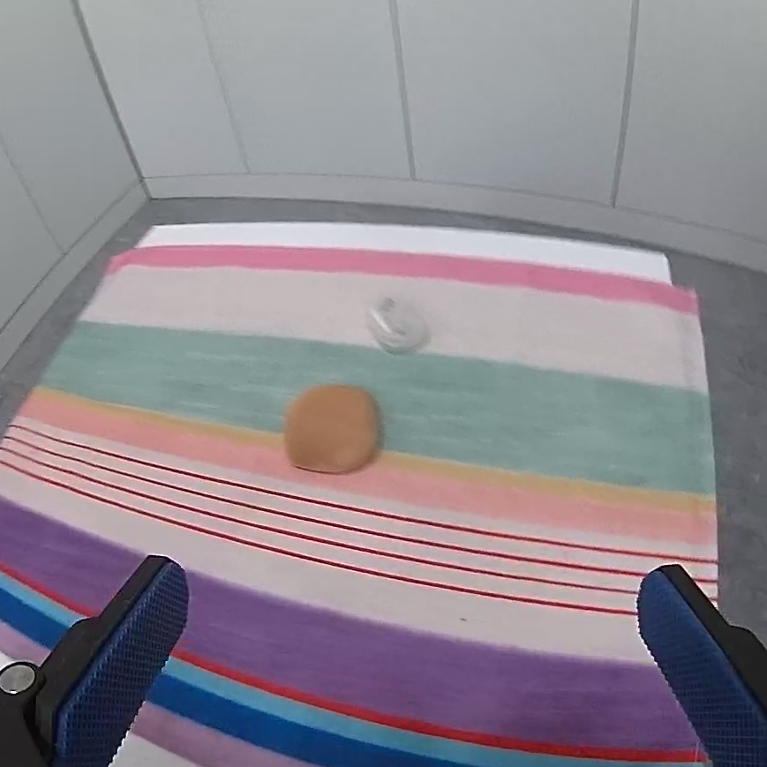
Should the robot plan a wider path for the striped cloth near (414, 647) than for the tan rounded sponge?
Yes
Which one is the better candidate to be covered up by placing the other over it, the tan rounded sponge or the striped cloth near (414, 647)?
The tan rounded sponge
